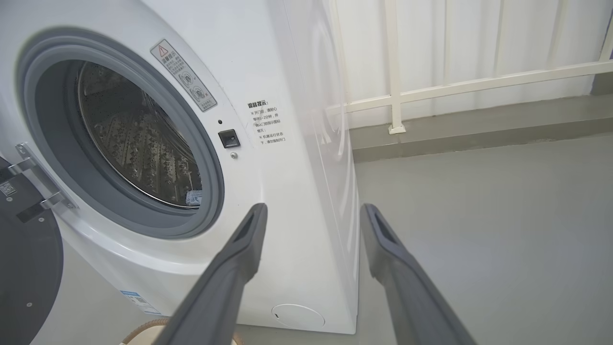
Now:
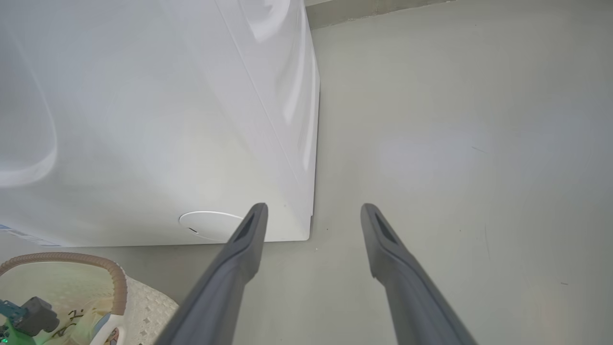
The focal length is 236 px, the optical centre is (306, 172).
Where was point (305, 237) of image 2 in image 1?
[352, 331]
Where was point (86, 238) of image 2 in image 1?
hidden
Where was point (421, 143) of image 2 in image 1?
[437, 267]
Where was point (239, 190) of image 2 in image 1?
[323, 294]
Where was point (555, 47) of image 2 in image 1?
[540, 197]
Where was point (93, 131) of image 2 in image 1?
[265, 256]
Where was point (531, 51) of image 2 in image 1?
[521, 199]
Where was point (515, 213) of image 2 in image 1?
[506, 331]
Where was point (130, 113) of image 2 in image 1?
[290, 253]
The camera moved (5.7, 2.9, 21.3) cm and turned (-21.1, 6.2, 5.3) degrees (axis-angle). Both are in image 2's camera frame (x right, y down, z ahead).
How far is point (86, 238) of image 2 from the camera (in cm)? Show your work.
In image 1: hidden, so can't triangulate
Estimated depth ≈ 38.2 cm
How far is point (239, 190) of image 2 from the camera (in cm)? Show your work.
In image 1: (323, 294)
Lens distortion: small
Corrected for the turn = (323, 294) rotated by (21.1, -6.2, -5.3) degrees = (303, 197)
Shift in x = 303 - 239 = 64 px
Pixels from centre = 303 - 306 = -3 px
Depth = (focal length · move right - pixels from centre · move ahead) / shift = (236 · 5.7 - (-3) · 21.3) / 64 = (1345.2 - (-63.9)) / 64 = 1409.1 / 64 = 22.0 cm
